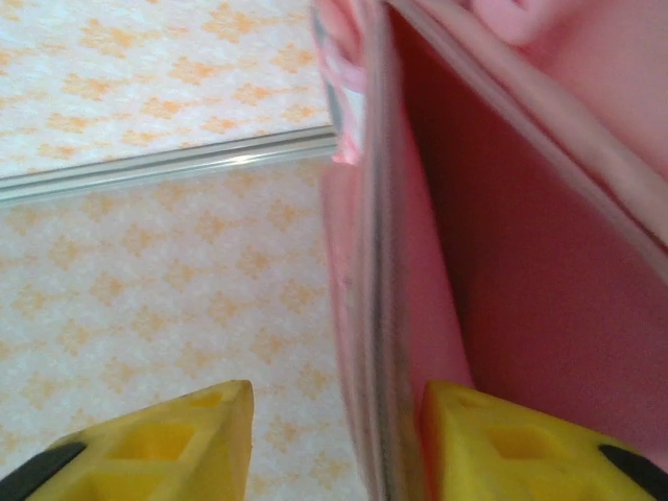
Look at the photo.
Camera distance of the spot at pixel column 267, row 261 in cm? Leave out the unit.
69.5
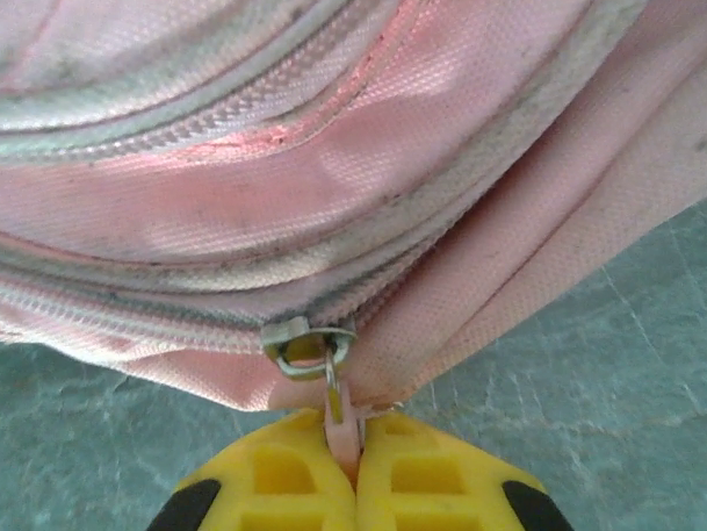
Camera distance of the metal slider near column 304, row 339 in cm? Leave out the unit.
7.8
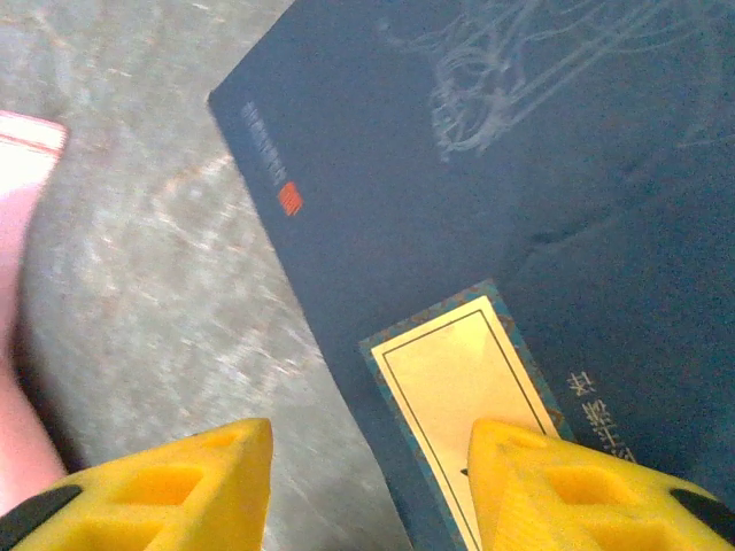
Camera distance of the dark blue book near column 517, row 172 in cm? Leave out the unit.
9.1
